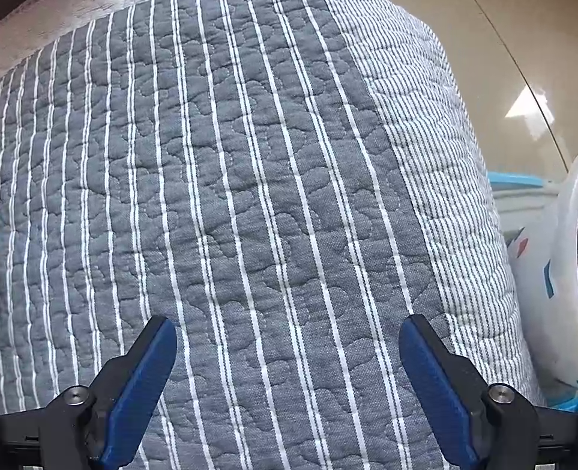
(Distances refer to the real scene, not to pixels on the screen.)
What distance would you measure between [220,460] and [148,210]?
158 millimetres

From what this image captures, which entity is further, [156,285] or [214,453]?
[156,285]

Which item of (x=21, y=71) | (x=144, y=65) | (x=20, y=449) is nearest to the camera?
(x=20, y=449)

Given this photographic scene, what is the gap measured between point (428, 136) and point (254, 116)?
0.112m

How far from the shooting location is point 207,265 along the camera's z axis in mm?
213

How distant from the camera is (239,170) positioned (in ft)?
0.728

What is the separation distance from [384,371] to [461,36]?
628mm

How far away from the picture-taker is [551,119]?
1.611 feet

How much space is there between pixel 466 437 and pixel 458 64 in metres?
0.634

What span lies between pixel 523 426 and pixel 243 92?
0.788 feet

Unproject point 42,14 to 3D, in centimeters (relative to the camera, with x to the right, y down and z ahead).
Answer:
(-29.0, -25.5, 30.4)

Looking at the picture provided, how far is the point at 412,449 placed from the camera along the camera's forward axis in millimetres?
168

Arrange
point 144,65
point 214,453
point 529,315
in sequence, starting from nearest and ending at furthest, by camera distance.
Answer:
point 214,453 < point 529,315 < point 144,65

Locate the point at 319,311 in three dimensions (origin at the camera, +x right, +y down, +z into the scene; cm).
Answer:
(1.6, 4.2, 19.8)

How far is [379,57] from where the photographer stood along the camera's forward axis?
0.232 metres

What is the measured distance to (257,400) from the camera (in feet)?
0.616

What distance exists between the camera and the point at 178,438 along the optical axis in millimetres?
186

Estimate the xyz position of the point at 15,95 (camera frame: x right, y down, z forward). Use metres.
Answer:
(-0.271, -0.135, 0.272)

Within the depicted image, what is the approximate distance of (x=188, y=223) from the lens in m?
0.218

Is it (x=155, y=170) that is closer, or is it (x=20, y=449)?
(x=20, y=449)

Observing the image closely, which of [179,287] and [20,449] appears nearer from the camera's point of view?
[20,449]

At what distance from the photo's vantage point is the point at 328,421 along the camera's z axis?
180 mm

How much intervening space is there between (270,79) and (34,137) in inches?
8.36
